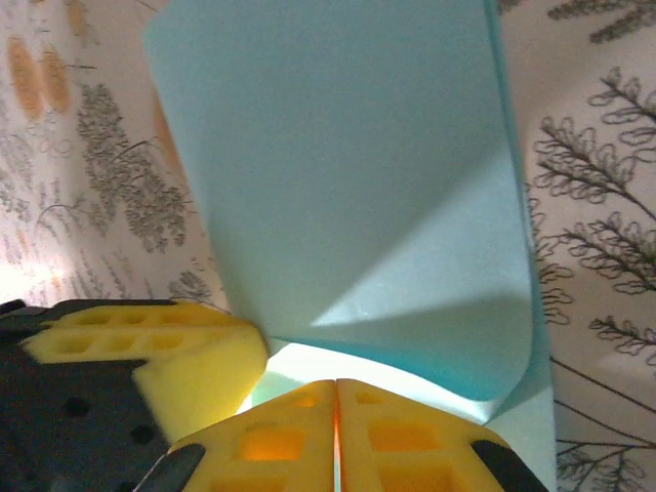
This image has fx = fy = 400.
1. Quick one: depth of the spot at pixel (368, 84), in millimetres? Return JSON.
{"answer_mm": 83}
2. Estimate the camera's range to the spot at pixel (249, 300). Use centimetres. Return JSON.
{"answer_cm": 13.2}
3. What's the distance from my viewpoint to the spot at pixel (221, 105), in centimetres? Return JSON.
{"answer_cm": 11.4}
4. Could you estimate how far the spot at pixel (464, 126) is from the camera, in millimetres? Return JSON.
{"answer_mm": 73}
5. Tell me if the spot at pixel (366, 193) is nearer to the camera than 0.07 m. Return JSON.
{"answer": false}
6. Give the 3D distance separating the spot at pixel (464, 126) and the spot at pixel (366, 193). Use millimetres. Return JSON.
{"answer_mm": 26}
